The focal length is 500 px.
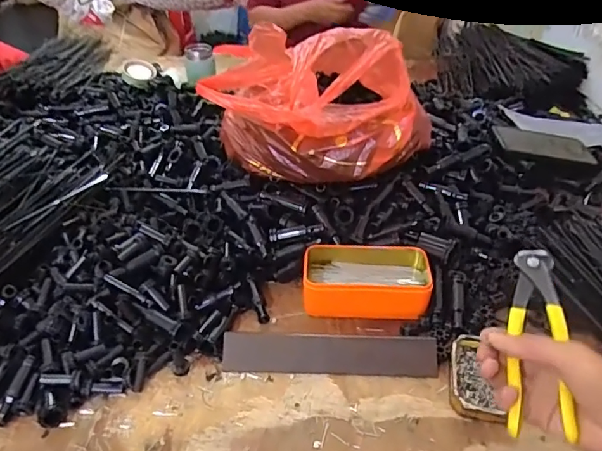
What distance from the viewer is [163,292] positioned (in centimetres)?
53.3

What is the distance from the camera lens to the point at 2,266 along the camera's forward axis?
0.536m

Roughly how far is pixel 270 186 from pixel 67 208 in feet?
0.849

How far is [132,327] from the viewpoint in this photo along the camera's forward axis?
1.704 ft

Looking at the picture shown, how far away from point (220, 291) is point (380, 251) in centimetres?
19.5

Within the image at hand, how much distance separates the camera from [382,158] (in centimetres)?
60.3

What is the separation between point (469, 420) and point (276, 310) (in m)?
0.233

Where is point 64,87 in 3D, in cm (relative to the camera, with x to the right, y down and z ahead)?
(-44.2, -25.9, 92.9)

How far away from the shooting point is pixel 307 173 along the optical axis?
62.2 centimetres

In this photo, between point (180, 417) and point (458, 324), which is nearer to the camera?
point (180, 417)

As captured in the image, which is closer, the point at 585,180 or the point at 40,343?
the point at 40,343

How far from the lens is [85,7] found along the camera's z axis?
6.668 feet

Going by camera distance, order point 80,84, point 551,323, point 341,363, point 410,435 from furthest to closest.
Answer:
1. point 80,84
2. point 341,363
3. point 410,435
4. point 551,323

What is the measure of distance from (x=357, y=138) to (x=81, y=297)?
1.167 ft

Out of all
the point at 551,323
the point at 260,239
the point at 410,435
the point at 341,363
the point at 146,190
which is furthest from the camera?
the point at 146,190

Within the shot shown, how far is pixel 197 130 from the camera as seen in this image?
2.572 ft

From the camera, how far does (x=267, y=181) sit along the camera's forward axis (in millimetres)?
686

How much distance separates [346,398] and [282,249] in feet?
0.628

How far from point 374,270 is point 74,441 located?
0.363 metres

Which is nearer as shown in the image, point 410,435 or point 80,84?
point 410,435

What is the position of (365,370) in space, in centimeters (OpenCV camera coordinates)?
(6.6, 14.7, 50.2)

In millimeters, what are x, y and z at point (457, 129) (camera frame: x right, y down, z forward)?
(240, -147, 759)

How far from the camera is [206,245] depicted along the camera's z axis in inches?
23.77
